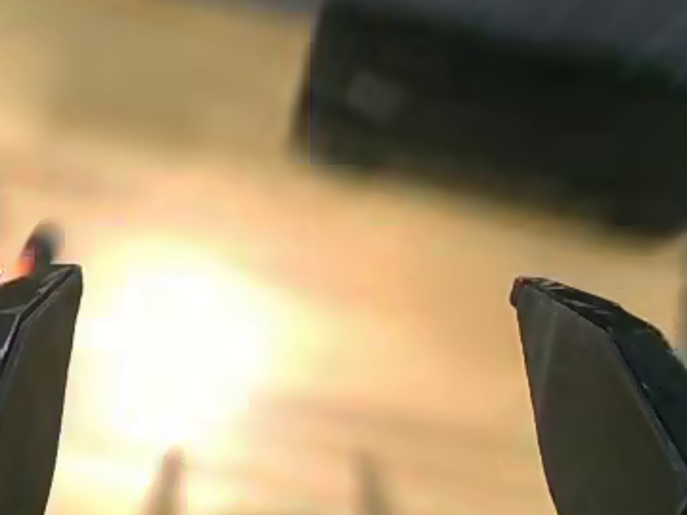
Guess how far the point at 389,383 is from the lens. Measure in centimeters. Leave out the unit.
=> 38.4
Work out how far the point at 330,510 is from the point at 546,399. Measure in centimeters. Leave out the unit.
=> 26.1
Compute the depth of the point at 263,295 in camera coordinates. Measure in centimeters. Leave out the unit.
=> 38.0
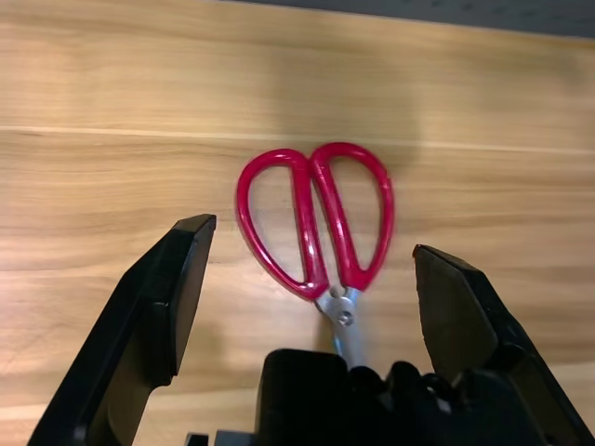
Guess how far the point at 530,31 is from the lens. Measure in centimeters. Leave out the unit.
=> 25.9
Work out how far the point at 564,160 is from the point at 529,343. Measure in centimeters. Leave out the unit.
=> 21.4
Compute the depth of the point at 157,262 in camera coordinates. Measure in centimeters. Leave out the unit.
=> 8.8
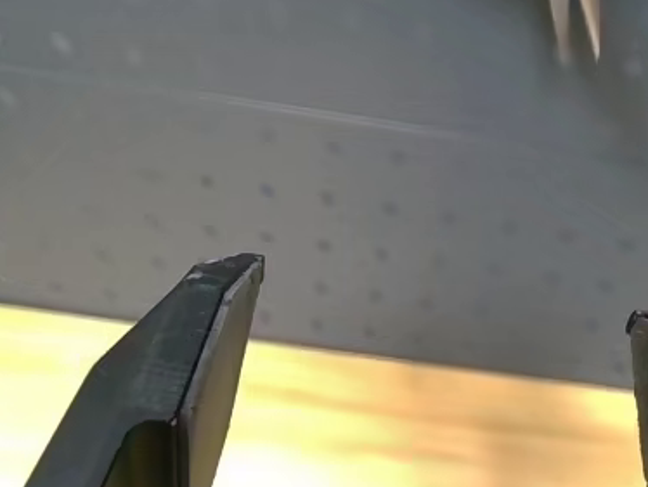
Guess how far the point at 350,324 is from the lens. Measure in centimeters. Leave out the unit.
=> 31.4
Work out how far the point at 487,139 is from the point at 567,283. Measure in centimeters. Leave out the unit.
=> 8.0
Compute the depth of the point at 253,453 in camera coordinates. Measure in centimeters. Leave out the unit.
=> 29.3
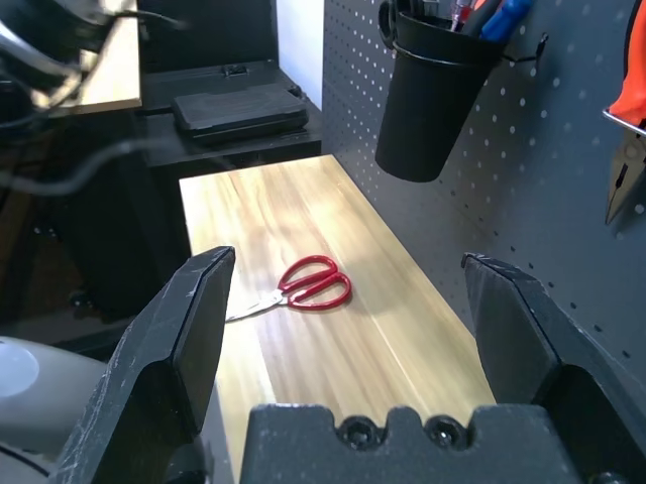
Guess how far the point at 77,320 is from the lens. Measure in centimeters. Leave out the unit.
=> 117.8
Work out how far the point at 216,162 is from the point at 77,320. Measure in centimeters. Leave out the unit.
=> 65.4
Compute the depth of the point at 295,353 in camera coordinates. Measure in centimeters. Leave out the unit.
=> 44.7
